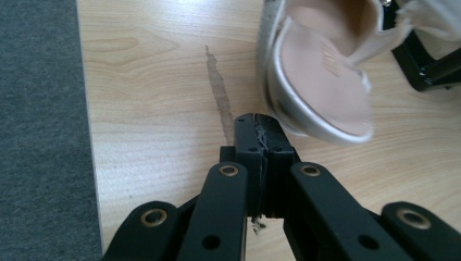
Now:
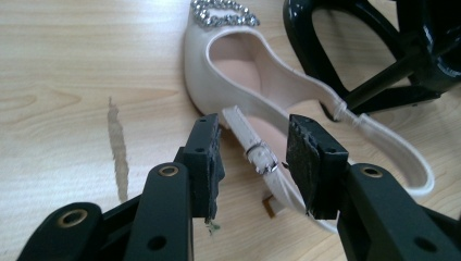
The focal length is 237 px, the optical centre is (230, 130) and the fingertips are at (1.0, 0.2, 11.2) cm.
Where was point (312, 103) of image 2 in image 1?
[394, 69]
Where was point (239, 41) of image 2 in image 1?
out of view
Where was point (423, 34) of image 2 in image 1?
out of view
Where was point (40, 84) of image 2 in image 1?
[139, 27]
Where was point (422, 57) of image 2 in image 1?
out of view
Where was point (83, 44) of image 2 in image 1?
out of view
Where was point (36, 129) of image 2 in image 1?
[142, 73]
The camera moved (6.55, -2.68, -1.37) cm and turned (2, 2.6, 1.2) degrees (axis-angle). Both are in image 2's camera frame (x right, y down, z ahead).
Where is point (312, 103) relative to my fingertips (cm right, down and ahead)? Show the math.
Same point in image 1: (394, 69)
Lens distortion: small
Corrected for the turn = (394, 69) rotated by (-2, -2.6, -1.2) degrees = (376, 76)
Parallax in x = 376 - 312 = 64 px
Pixels from centre = 376 - 230 = 146 px
Depth = (focal length × move right - pixels from centre × move ahead) / parallax = (237 × 6.55 - 146 × (-1.37)) / 64 = (1552.35 - (-200.02)) / 64 = 1752.37 / 64 = 27.4 cm
Right of the camera = (x - centre x) × depth / focal length = (312 - 230) × 27.4 / 237 = 9.5 cm
Down from the camera = (y - centre y) × depth / focal length = (103 - 130) × 27.4 / 237 = -3.1 cm
Offset = (right, down, depth) - fingertips = (9.5, -3.1, 27.4) - (1.0, 0.2, 11.2) = (8.5, -3.3, 16.2) cm
Between the fingers? no
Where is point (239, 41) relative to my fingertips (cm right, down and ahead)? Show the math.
Same point in image 1: out of view, so can't triangulate
Depth ≈ 21.6 cm
Right of the camera = (x - centre x) × depth / focal length = (239 - 230) × 21.6 / 237 = 0.8 cm
Down from the camera = (y - centre y) × depth / focal length = (41 - 130) × 21.6 / 237 = -8.1 cm
Offset = (right, down, depth) - fingertips = (0.8, -8.1, 21.6) - (1.0, 0.2, 11.2) = (-0.2, -8.3, 10.4) cm
Between the fingers? no
